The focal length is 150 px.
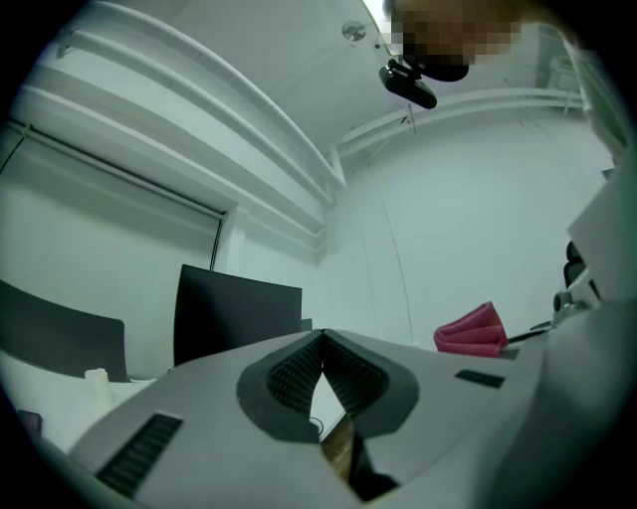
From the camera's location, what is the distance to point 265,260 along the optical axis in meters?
1.078

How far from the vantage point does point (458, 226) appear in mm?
1018

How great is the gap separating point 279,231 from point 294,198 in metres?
0.343

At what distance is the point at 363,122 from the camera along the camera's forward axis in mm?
1446

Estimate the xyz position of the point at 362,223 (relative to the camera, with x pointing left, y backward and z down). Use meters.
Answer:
(-0.471, -1.577, -0.344)

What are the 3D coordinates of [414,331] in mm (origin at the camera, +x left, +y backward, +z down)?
(-785, -1041, 636)

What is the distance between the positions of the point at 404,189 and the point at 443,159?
1.890ft

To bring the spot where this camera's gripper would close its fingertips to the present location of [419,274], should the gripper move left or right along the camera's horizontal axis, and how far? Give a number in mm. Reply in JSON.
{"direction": "right", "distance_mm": 847}

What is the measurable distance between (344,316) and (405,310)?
0.575 metres

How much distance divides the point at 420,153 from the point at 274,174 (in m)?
1.618

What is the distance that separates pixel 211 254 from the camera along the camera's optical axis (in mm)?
899

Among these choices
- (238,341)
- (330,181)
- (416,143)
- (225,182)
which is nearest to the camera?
(238,341)

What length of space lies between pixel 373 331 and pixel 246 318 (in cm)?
115.7

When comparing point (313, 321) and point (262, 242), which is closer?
point (262, 242)

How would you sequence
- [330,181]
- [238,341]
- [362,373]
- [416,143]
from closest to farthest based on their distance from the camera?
[362,373] < [238,341] < [330,181] < [416,143]

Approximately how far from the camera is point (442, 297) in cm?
98.8

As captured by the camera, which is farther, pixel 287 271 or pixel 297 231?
pixel 297 231

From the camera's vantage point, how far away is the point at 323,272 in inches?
64.45

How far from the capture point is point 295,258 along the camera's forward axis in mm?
1375

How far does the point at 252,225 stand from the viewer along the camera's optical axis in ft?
3.415

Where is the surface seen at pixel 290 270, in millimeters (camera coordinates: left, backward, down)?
(253, -1284, 140)

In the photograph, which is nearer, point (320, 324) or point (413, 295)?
point (413, 295)

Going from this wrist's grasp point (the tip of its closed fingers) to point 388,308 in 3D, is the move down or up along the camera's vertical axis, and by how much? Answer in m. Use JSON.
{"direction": "down", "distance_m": 0.424}

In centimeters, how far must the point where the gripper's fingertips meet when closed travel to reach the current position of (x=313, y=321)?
140.0

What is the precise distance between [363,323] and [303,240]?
1.019 meters

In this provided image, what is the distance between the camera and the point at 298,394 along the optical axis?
0.232ft

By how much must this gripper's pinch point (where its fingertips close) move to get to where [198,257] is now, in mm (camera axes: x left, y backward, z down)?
(787, -709, -33)
